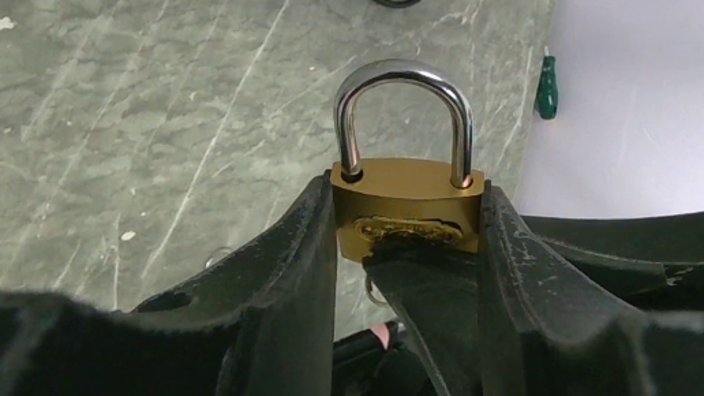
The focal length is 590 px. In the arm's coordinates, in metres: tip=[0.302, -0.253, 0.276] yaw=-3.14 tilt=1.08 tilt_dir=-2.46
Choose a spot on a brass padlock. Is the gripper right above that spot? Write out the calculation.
Brass padlock: at (404, 197)
Spot straight below the gripper: (416, 194)
Offset right in the picture ≈ -0.013 m
Offset up in the picture ≈ 0.005 m
Picture right, in the arm's axes = (cos(yaw), sin(yaw)) = (cos(-3.14), sin(-3.14)) = (-1.000, -0.002)
Picture up, in the arm's axes = (-sin(yaw), cos(yaw)) = (0.002, -1.000)
Move = offset right * picture right + offset up * picture up = -0.013 * (-1.000, -0.002) + 0.005 * (0.002, -1.000) = (0.013, -0.005) m
New position = tip + move = (0.302, -0.253) + (0.013, -0.005) = (0.315, -0.258) m
Distance to move = sqrt(0.013^2 + (-0.005)^2) = 0.014 m
Lined up (within 0.02 m)? 0.014 < 0.02, so yes
